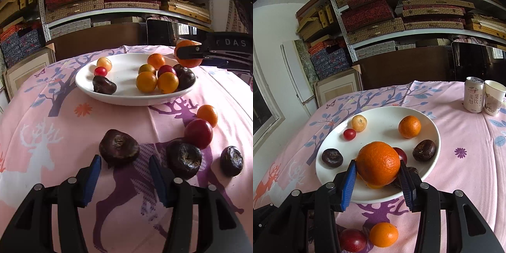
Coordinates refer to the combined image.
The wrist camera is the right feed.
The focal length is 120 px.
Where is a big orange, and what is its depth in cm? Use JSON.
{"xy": [378, 162], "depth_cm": 9.8}
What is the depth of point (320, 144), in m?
0.330
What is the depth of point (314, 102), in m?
1.360
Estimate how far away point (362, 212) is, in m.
0.159
